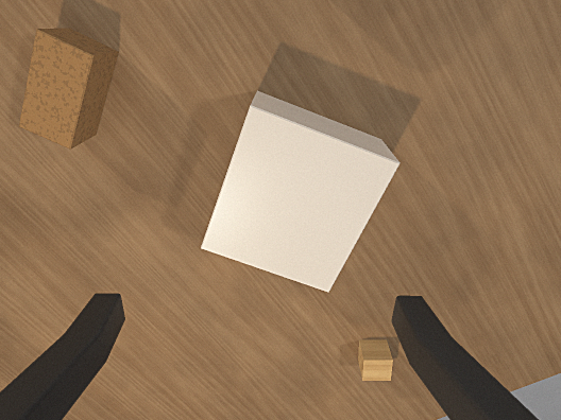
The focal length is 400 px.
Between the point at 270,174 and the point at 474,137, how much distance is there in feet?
0.495

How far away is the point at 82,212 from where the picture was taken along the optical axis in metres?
0.316

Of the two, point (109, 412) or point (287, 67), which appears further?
point (109, 412)

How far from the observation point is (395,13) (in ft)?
0.830

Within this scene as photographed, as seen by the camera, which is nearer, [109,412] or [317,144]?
[317,144]

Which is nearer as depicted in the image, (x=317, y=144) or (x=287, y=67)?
(x=317, y=144)

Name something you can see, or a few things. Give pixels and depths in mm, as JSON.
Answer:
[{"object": "box", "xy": [298, 192], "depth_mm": 245}, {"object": "cube", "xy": [375, 360], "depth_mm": 342}]

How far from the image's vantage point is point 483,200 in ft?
1.000

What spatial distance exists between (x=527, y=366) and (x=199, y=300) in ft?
1.003

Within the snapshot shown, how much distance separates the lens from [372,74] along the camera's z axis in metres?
0.268

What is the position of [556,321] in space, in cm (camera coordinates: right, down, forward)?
(23.5, 9.6, 35.0)

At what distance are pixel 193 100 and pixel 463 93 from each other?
18.3 cm

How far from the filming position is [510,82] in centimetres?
26.9

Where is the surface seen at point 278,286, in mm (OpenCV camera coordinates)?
(-2, 67, 342)

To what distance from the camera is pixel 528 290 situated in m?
0.337

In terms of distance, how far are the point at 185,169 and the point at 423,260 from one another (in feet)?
0.667

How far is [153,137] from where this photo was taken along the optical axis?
0.288m

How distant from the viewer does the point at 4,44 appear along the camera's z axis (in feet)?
0.863
